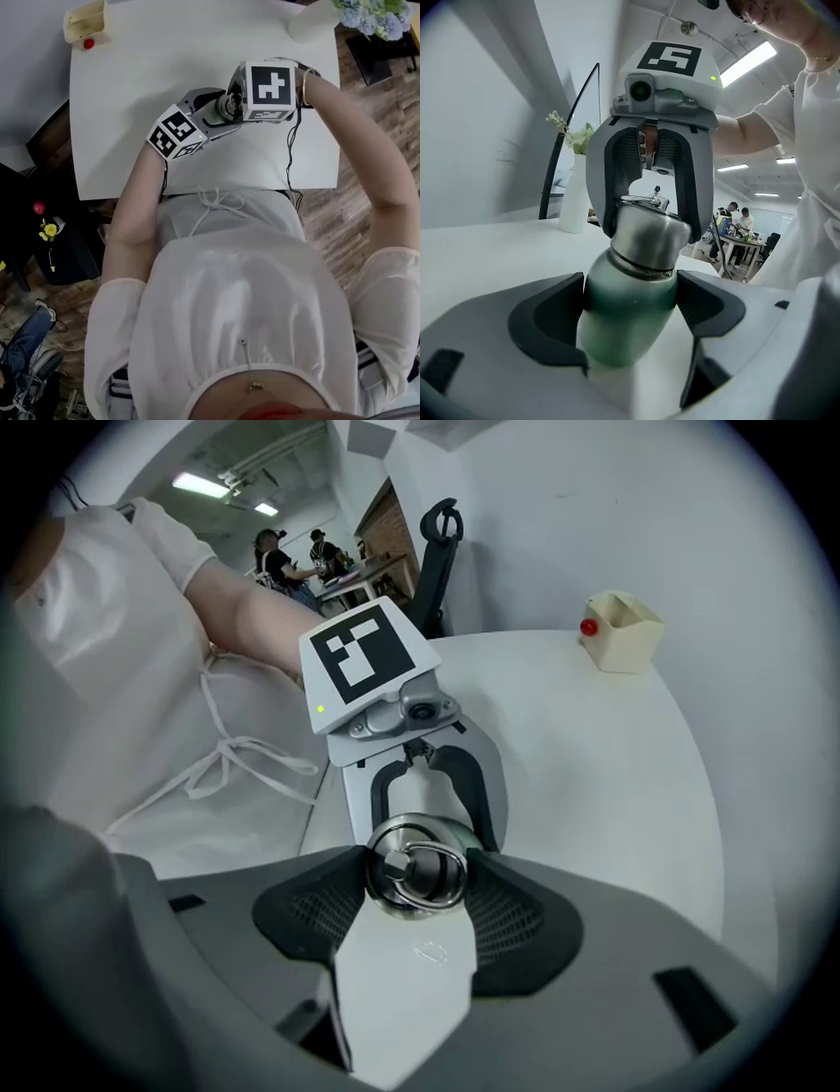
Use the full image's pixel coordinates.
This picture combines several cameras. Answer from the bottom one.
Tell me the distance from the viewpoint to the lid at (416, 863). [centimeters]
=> Close to 9.2 cm.
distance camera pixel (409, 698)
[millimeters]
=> Its depth is about 121 mm.
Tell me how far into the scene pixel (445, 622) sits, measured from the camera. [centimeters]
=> Roughly 106.7 cm from the viewpoint.
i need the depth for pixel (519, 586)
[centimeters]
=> Around 62.8 cm.
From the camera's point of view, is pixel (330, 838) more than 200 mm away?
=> Yep.
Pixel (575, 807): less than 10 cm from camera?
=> Nope.
